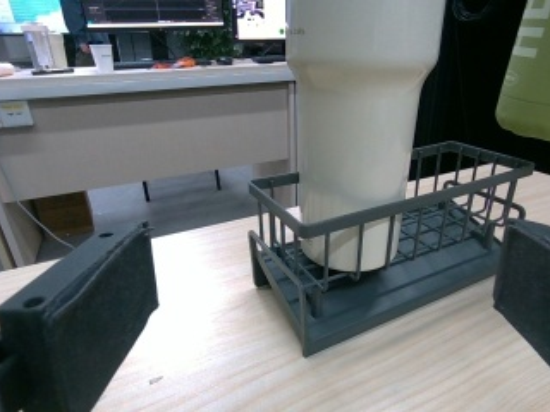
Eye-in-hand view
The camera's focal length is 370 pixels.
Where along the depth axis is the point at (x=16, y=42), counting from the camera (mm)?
Maybe 3685 mm.
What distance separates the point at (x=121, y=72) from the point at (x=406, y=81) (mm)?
I'd say 1359 mm.
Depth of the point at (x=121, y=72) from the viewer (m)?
Depth: 1.355 m.
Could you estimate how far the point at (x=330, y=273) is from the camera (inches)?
About 11.6 in from the camera.
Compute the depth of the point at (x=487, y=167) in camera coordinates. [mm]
605 mm from the camera.
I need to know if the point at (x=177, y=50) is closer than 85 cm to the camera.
No.
